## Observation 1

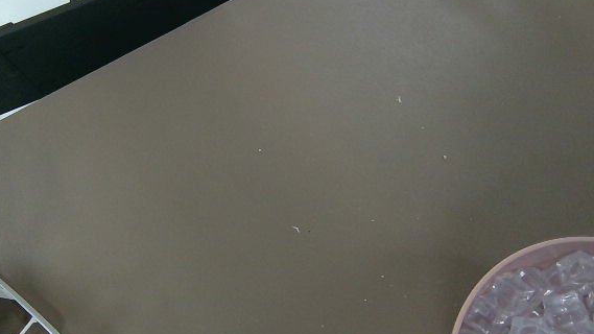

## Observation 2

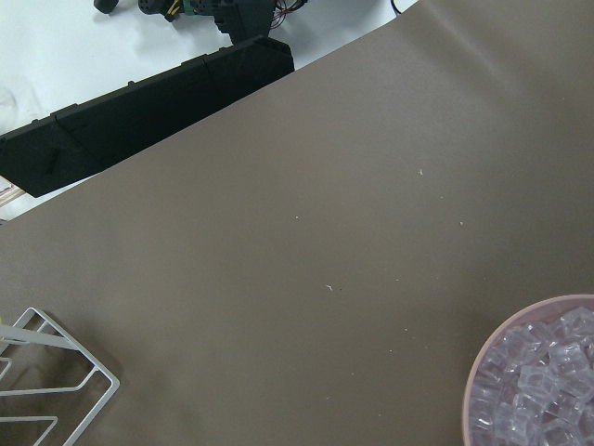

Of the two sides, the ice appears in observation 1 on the right.
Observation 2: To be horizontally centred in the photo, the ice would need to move left.
